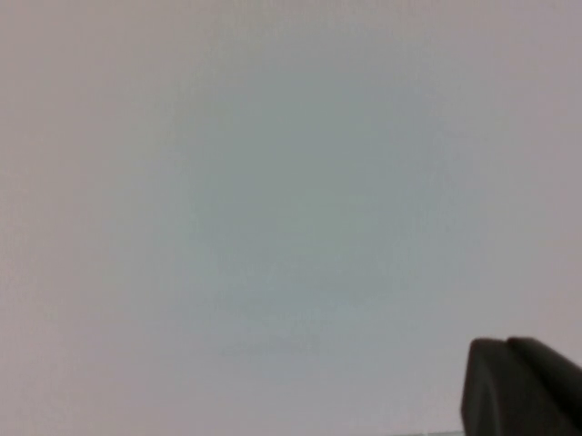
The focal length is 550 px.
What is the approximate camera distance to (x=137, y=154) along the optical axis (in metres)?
0.456

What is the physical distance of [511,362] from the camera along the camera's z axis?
3.99 inches

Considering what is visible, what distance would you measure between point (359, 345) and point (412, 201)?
5.54 inches

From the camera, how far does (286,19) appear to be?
1.406 ft

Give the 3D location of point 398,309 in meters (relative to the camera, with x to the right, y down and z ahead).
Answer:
(0.098, 0.071, 0.494)

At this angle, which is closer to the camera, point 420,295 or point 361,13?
point 361,13

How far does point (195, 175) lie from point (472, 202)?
23.4cm

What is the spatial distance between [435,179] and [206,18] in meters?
0.224

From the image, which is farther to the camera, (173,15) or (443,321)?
(443,321)

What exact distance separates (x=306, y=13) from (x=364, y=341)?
0.285 metres

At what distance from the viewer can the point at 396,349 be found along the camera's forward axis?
0.504m

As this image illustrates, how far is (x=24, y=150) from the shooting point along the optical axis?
45.3 centimetres

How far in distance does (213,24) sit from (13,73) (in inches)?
6.39

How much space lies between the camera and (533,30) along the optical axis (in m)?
0.432

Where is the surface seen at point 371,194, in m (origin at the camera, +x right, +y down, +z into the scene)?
(0.069, -0.030, 0.465)

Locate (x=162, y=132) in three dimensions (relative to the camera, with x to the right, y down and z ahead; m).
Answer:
(-0.103, -0.080, 0.451)

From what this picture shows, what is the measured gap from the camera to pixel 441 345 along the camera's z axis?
1.651 ft

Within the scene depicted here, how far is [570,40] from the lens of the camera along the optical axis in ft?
1.426

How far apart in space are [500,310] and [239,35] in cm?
32.4

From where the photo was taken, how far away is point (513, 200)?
0.468 m

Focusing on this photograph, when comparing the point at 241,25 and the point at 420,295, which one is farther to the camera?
the point at 420,295
